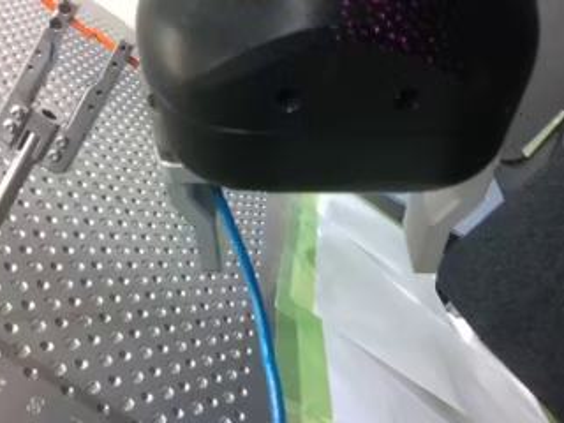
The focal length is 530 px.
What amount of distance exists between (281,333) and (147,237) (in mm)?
130

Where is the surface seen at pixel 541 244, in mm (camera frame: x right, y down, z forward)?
(365, 46, 755)

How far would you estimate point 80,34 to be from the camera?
0.651 m

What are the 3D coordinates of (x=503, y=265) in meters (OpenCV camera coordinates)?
(0.323, 0.079, 0.785)

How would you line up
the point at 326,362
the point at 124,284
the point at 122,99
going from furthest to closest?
the point at 122,99
the point at 326,362
the point at 124,284

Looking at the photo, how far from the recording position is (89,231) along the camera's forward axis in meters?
0.373

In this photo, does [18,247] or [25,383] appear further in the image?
[18,247]

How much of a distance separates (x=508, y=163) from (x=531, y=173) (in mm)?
74

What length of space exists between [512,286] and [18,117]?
71.6cm

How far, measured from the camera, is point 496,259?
2.625 ft

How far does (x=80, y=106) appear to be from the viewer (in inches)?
8.16

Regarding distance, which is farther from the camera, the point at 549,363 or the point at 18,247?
the point at 549,363

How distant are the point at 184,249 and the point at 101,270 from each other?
0.298ft

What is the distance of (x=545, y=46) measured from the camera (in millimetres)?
1178

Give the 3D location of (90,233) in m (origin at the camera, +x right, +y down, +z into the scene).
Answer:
(-0.133, 0.015, 0.373)

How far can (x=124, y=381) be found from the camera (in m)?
0.292

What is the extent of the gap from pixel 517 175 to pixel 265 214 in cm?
88.3

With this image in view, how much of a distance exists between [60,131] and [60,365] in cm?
13.1

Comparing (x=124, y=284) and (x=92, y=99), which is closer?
(x=92, y=99)

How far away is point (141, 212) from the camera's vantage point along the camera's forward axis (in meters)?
0.436

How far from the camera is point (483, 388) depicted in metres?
0.647

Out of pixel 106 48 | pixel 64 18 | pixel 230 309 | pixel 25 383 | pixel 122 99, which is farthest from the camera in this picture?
pixel 106 48

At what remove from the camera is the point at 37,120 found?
21.1cm
